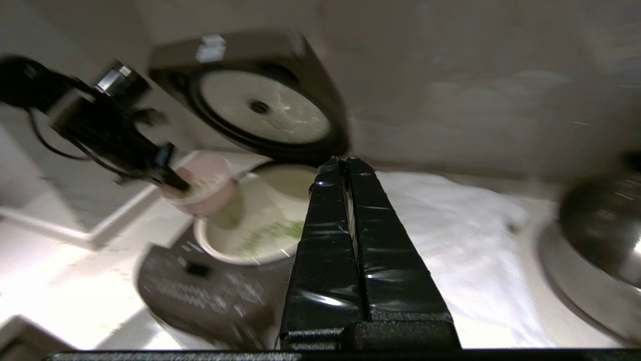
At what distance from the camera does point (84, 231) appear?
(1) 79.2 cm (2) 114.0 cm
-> 1
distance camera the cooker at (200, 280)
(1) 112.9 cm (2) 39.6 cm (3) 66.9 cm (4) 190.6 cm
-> 2
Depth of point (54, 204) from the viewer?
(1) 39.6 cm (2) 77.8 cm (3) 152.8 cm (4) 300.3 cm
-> 2
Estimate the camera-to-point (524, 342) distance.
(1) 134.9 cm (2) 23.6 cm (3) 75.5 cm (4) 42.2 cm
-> 4
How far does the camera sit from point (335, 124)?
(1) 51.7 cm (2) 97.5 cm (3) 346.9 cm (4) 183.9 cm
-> 1
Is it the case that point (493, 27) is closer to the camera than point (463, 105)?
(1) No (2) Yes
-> 2
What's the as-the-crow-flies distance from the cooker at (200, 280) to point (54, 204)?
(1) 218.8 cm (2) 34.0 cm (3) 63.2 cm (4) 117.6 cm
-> 3
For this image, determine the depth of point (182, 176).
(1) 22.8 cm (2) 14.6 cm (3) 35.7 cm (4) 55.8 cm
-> 4
